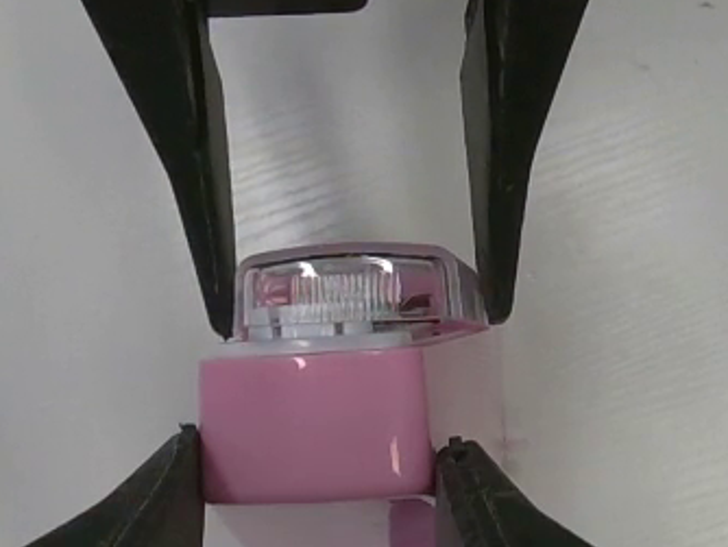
<question>distance camera pixel (498, 229)
1: 18.6 cm 2: 60.9 cm 3: 33.7 cm</question>
<answer>1</answer>
<question>Work out how far pixel (325, 59) is from the camera's viewpoint.
1: 24.0 cm 2: 36.3 cm 3: 15.9 cm</question>
<answer>2</answer>
<question>Tell me: pixel (384, 323) or pixel (236, 44), which is nearer the camera?
1: pixel (236, 44) 2: pixel (384, 323)</question>
<answer>2</answer>
<question>Depth of pixel (689, 382) from the viewer?
1: 68.2 cm 2: 32.5 cm 3: 15.5 cm 4: 7.4 cm</question>
<answer>2</answer>
<question>From the camera, how far is pixel (260, 299)?
1: 7.5 cm 2: 14.8 cm</question>
<answer>2</answer>
